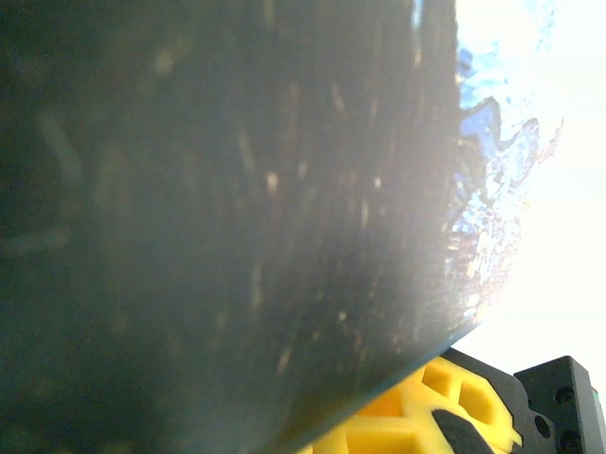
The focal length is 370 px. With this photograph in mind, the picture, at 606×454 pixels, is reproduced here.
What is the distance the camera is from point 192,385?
0.136 feet

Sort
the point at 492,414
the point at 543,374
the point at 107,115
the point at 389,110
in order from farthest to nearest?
the point at 543,374 > the point at 492,414 > the point at 389,110 > the point at 107,115

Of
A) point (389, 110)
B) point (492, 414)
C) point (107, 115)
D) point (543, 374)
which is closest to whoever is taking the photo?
point (107, 115)

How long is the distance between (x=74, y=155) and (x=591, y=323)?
2.120 ft

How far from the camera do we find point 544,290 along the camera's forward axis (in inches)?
20.84

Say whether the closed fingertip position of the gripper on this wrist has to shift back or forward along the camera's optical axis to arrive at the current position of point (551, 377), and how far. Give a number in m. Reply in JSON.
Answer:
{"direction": "forward", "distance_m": 0.039}

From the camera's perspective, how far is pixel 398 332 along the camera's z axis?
0.069 metres

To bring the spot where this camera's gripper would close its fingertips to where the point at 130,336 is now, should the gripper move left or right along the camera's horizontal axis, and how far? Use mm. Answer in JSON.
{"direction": "left", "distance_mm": 18}

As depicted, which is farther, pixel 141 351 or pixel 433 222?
pixel 433 222

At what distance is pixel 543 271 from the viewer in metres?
0.529

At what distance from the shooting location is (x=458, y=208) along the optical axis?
74mm

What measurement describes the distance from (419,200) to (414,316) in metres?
0.023

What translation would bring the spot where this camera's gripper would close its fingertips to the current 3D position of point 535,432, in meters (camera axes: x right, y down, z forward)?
(0.070, 0.027, 0.017)

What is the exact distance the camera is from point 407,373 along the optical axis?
7.5cm

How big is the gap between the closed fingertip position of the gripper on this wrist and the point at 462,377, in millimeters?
52

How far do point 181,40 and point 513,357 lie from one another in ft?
2.124

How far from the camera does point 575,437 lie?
4.48 inches

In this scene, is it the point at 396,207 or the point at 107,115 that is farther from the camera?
the point at 396,207

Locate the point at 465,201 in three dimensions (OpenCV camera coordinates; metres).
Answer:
(0.034, -0.005, 0.075)

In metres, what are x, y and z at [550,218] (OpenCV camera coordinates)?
(0.358, -0.013, 0.523)

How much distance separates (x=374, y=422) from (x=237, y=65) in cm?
5.5

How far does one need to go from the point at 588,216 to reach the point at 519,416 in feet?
1.697

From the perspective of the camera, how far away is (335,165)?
1.97 inches

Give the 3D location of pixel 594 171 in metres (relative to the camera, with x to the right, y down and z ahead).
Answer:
(0.400, -0.076, 0.498)

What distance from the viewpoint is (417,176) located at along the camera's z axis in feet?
0.204

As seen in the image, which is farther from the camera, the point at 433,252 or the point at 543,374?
the point at 543,374

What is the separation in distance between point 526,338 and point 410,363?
577 mm
